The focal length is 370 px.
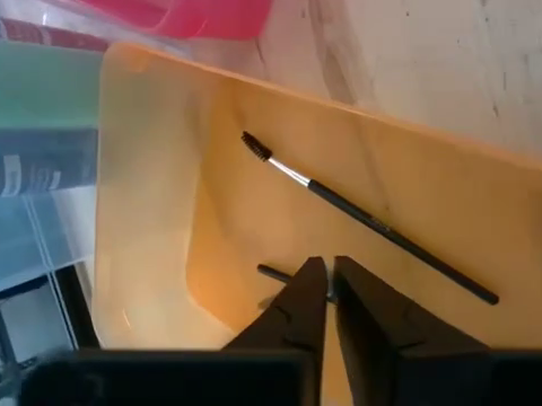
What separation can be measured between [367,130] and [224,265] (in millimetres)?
138

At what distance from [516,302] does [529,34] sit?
0.112 metres

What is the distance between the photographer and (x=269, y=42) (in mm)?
208

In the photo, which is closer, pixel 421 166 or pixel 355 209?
pixel 421 166

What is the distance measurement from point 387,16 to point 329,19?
31mm

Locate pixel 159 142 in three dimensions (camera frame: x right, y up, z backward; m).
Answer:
(-0.066, 0.036, -0.224)

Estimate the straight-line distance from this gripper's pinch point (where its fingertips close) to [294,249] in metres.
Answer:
0.113

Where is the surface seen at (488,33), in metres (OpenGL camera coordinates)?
(0.089, 0.070, -0.144)

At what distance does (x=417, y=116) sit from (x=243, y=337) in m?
0.142

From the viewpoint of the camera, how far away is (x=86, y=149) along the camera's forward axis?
29.9 cm

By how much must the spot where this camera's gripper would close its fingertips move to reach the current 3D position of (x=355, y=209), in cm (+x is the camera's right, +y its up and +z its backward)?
(2.7, 1.7, -8.1)

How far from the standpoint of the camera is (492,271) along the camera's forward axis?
15.6 centimetres

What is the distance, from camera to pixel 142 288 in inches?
10.14

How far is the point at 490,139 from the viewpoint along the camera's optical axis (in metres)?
0.149

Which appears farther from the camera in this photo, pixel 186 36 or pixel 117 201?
pixel 117 201

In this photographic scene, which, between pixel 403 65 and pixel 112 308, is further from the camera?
pixel 112 308

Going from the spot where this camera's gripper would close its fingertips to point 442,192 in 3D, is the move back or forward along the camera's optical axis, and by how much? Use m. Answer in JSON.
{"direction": "forward", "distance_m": 0.056}

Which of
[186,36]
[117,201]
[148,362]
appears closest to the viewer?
[148,362]

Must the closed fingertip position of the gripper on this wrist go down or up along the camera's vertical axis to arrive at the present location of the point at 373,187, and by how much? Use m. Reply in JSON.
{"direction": "up", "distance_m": 0.028}

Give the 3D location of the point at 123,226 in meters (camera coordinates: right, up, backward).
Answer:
(-0.089, -0.014, -0.227)

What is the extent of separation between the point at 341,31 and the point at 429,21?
4.3cm

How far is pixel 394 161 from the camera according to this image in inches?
6.91

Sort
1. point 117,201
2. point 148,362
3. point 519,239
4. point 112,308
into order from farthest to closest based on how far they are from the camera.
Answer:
1. point 112,308
2. point 117,201
3. point 519,239
4. point 148,362

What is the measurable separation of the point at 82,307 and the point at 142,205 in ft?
0.738

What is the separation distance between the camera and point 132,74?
7.64 inches

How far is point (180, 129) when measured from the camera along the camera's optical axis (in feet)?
0.762

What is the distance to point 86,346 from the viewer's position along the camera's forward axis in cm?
38.8
